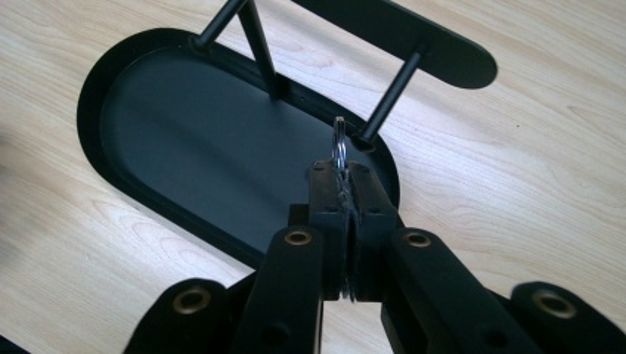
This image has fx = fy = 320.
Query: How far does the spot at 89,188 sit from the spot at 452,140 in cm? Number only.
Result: 34.2
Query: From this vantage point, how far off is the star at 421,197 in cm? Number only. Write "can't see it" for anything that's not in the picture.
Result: can't see it
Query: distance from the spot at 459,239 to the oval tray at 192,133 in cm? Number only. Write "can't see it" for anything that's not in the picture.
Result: 26.3
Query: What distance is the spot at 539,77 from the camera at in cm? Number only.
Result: 30.4
